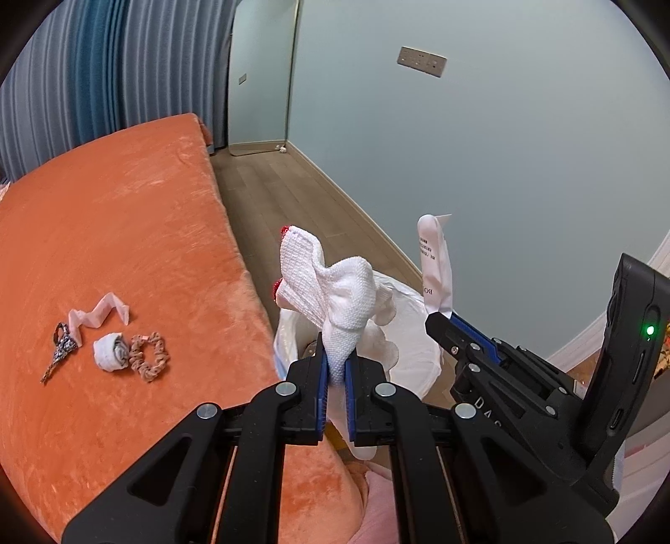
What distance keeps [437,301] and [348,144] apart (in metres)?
1.371

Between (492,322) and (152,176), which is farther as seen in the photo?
(492,322)

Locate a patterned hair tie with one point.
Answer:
(63,347)

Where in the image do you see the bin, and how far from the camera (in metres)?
[413, 368], 0.413 metres

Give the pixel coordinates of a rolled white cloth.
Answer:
[111, 352]

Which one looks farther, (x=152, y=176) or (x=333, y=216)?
(x=333, y=216)

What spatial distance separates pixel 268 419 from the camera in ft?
0.204

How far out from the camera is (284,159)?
184.1cm

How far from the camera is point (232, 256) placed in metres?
0.475

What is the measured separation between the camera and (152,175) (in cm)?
59.7

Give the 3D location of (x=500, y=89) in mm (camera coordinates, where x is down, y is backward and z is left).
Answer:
(-602, -558, -544)

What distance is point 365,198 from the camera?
4.441 ft

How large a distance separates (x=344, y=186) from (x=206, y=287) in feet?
4.069

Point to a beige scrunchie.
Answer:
(149, 356)

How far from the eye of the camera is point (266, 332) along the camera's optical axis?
15.15 inches

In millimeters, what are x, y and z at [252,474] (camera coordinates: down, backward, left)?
(46, -42, 19)

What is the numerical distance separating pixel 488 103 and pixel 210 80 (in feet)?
5.678

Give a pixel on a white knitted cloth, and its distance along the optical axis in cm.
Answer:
[335, 289], 10.8 cm

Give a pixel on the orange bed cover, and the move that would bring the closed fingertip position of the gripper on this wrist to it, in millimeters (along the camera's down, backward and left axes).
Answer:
(126, 234), offset (-117, -303, 474)

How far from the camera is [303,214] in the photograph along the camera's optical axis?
139.8 cm

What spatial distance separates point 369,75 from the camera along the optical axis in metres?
1.004

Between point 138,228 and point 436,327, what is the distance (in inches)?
23.96

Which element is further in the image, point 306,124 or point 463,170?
point 306,124
